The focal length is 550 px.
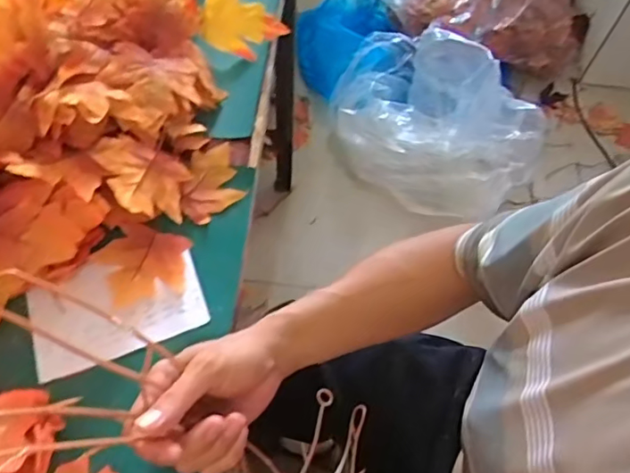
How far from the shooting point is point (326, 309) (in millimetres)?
437

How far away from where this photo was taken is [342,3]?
1531mm

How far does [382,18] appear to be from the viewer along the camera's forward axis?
5.058ft

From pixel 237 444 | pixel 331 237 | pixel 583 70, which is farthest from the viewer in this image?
pixel 583 70

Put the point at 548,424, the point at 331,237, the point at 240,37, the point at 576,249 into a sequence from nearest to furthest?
the point at 548,424 < the point at 576,249 < the point at 240,37 < the point at 331,237

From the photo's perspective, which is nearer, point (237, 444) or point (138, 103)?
point (237, 444)

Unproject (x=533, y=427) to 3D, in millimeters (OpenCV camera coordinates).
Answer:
(115, 101, 291)

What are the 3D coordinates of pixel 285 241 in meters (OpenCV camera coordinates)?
(-0.068, 0.011, 1.289)

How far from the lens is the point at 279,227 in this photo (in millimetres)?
1300

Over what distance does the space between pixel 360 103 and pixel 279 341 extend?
985mm

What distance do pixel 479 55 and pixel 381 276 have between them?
90.2cm

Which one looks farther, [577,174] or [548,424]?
[577,174]

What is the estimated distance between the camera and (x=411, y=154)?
1324mm

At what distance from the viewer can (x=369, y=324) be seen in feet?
1.494

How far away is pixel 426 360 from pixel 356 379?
0.085 metres

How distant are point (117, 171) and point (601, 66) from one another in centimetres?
141.9

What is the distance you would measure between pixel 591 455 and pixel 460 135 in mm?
1144

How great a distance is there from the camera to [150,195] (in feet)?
1.557

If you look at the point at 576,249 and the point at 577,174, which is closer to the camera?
the point at 576,249

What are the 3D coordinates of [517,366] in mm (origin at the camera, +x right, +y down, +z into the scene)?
(121, 78, 329)

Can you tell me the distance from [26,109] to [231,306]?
0.757 ft

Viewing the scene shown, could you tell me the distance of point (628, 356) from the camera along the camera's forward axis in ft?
0.834

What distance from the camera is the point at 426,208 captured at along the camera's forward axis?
1.326 meters
